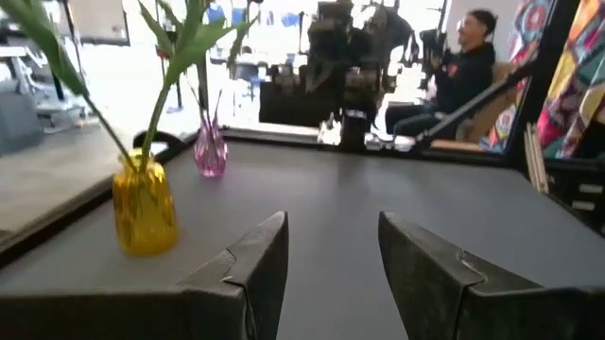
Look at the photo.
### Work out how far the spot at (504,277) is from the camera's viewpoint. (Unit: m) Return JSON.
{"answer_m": 0.062}

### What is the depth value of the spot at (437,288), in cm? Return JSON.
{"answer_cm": 6.7}

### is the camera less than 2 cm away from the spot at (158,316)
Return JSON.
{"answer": false}

